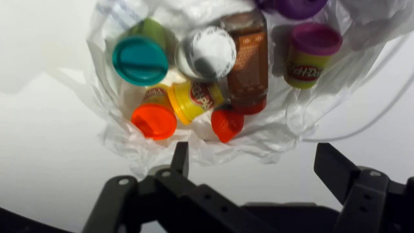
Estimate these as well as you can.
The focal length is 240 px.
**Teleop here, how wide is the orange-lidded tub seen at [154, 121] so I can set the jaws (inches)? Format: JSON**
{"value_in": 1.8}

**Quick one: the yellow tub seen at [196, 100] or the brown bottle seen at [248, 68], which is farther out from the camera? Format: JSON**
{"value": "yellow tub"}

